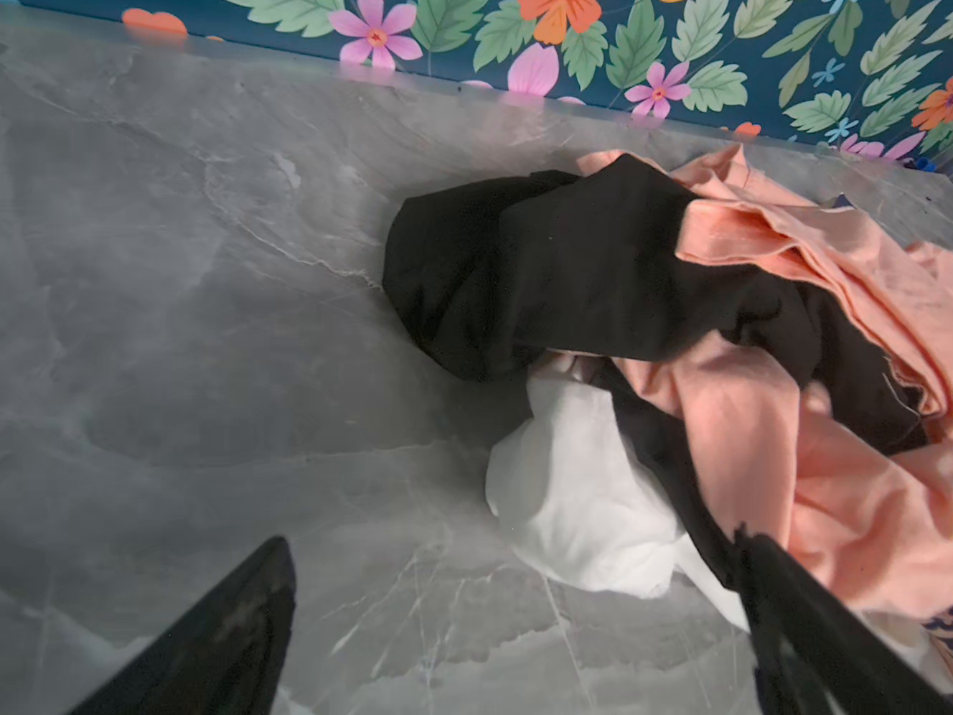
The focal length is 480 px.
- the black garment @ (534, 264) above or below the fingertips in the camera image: above
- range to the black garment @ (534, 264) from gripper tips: 111 millimetres
